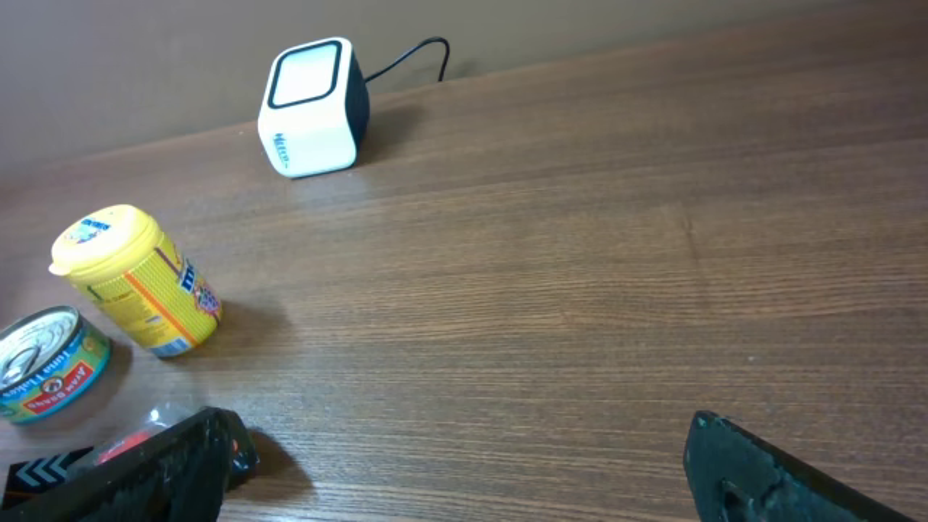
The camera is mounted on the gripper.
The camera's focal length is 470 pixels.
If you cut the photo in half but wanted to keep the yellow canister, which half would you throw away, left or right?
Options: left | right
right
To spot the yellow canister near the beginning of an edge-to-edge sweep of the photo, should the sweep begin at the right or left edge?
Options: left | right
left
